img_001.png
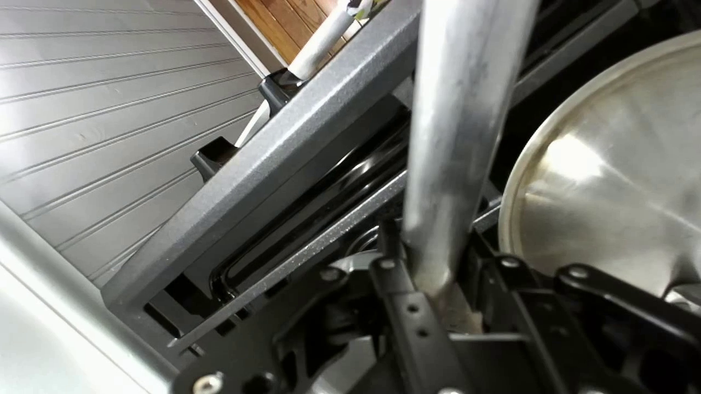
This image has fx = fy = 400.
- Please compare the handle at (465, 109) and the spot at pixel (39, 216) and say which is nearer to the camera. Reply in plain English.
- The handle at (465, 109) sits closer.
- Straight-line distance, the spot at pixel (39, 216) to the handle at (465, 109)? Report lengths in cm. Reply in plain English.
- Looks like 50.5 cm.
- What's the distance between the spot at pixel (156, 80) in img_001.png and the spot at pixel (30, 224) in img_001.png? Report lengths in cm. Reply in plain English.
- Best guess: 39.1 cm.
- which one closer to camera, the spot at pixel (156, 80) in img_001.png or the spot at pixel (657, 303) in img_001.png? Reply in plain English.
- Going with the spot at pixel (657, 303) in img_001.png.
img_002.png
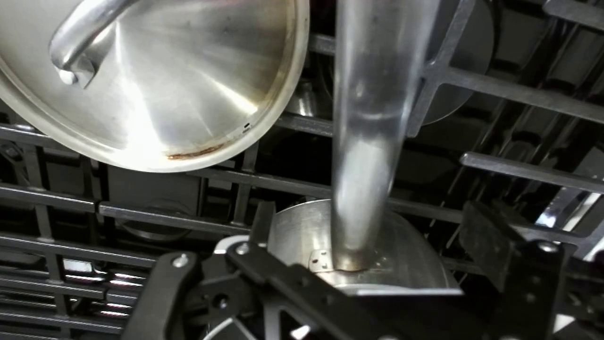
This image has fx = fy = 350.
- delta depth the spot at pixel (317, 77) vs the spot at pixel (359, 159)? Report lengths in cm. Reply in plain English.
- 8.6 cm.
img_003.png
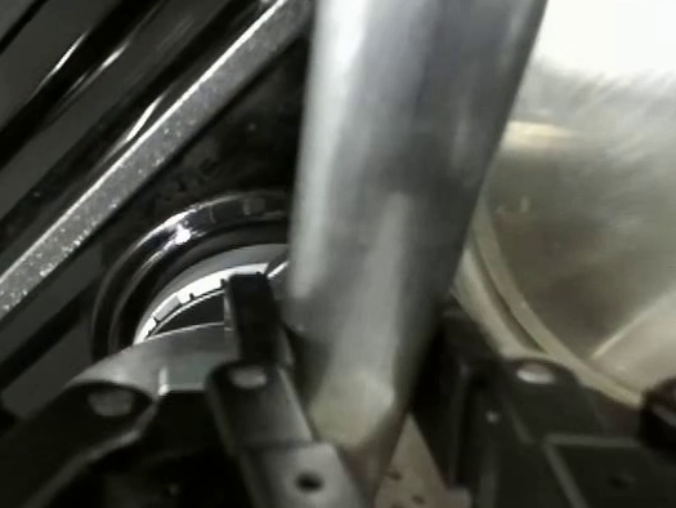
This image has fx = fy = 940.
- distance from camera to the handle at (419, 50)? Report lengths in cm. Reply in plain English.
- The depth is 11.4 cm.
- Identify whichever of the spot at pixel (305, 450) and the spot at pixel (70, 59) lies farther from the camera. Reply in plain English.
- Looks like the spot at pixel (70, 59).
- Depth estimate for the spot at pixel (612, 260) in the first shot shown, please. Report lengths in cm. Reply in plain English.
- The depth is 22.3 cm.
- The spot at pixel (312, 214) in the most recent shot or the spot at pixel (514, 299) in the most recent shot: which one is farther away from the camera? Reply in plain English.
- Looks like the spot at pixel (514, 299) in the most recent shot.
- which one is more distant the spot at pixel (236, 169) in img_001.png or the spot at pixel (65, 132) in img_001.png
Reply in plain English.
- The spot at pixel (65, 132) in img_001.png is further.
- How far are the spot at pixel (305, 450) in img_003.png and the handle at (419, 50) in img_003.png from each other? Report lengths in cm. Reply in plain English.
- I get 4.8 cm.
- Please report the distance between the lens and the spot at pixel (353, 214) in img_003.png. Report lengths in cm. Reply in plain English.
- About 13.2 cm from the camera.
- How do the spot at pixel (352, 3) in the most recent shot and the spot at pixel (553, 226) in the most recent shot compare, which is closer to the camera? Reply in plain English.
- Pretty sure it's the spot at pixel (352, 3) in the most recent shot.
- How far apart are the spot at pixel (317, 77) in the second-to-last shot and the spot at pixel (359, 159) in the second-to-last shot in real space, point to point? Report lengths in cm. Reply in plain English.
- About 10.4 cm apart.
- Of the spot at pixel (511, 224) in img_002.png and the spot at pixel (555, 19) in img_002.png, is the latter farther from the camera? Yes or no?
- No
